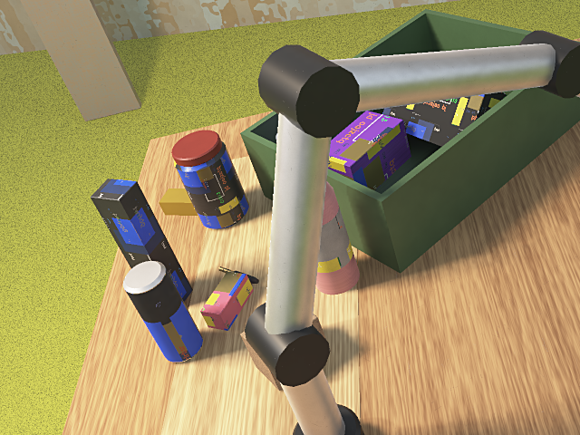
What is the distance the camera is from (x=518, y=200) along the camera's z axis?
99.5cm

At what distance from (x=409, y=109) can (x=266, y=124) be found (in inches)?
8.42

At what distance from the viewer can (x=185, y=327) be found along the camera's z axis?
36.00 inches

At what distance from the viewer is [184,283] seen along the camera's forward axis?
102.4 centimetres

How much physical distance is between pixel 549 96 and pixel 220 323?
21.34 inches

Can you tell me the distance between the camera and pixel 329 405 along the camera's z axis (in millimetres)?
715

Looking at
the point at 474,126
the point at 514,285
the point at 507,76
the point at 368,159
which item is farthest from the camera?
the point at 368,159

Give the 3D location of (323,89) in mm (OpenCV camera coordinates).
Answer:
(25, -92, 537)

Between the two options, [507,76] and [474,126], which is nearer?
[507,76]

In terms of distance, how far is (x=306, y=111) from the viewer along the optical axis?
538mm

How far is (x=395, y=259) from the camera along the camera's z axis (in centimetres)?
93.9

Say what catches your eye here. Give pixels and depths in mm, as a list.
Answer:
- box (370, 149): 1058 mm
- can (163, 311): 884 mm

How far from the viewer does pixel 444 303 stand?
0.894 metres

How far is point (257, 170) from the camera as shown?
112.6 centimetres

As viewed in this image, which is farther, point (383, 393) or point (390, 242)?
point (390, 242)

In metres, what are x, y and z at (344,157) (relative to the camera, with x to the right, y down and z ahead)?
(0.078, -0.086, 1.058)

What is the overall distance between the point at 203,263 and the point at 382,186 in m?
0.285

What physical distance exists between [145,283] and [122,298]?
225 millimetres
